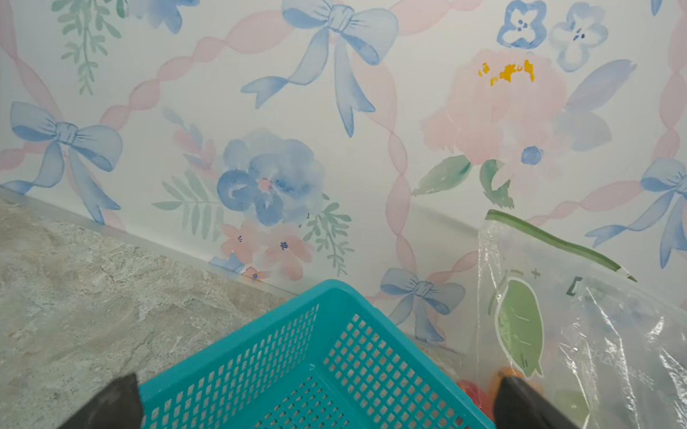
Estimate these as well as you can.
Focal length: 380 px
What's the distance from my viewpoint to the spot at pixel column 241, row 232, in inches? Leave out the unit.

22.3

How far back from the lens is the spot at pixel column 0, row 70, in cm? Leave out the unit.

42.9

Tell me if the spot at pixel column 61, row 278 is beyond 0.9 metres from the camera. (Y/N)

N

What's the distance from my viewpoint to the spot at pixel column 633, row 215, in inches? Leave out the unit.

24.0

